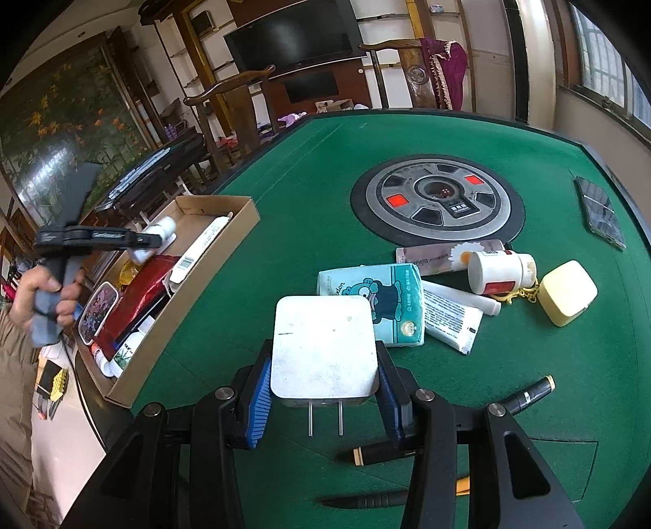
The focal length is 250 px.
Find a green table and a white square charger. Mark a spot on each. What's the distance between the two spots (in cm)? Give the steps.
Green table: at (309, 179), depth ≈ 37.9 cm
White square charger: at (324, 346), depth ≈ 10.4 cm
Difference across the image ≈ 19.2 cm
Depth difference = 37.9 − 10.4 = 27.5 cm
Distance = √(difference across the image² + depth difference²) = √(19.2² + 27.5²) = 33.5 cm
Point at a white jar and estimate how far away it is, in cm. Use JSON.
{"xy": [500, 271], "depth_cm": 15.3}
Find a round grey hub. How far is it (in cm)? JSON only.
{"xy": [438, 202], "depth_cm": 26.7}
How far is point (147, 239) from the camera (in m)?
0.26
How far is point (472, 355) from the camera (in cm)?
15.4
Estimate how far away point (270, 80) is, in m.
1.86
